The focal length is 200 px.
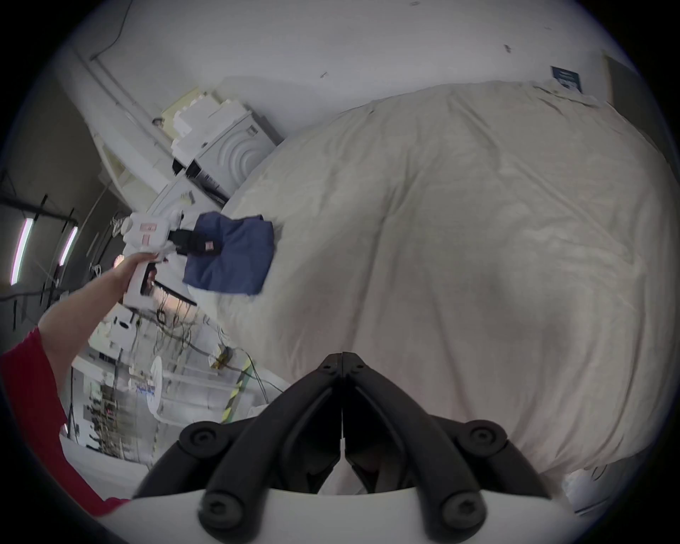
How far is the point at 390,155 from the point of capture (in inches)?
15.11

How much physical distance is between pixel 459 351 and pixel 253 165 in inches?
57.05

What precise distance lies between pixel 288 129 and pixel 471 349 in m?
1.66

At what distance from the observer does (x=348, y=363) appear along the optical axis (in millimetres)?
92

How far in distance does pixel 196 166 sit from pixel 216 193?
0.23 meters

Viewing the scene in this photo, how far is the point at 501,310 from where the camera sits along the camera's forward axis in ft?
0.53

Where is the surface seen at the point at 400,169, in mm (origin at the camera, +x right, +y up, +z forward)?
(116, 198, 344)

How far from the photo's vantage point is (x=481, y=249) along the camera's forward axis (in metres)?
0.20

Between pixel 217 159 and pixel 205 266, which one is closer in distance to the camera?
pixel 205 266

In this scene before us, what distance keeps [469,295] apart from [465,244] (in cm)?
6.7

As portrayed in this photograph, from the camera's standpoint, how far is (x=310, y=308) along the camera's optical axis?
287 mm

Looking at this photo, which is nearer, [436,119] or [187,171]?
[436,119]

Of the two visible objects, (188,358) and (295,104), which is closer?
(295,104)

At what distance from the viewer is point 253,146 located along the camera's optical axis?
1.12 meters

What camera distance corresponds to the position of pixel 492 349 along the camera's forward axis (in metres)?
0.15

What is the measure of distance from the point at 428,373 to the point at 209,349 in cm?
156.4

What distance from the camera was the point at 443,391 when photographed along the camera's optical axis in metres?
0.15

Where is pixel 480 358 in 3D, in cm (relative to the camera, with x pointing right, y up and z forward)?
(13.6, -8.4, 15.2)

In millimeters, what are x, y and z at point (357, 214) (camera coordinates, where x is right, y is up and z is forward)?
(31, 99, 338)

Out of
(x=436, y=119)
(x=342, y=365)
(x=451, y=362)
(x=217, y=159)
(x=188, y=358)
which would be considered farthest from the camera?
(x=188, y=358)

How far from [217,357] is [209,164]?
1.17 meters

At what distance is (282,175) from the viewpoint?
2.187 ft

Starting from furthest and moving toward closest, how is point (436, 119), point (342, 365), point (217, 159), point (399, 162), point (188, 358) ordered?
point (188, 358) > point (217, 159) > point (436, 119) > point (399, 162) > point (342, 365)
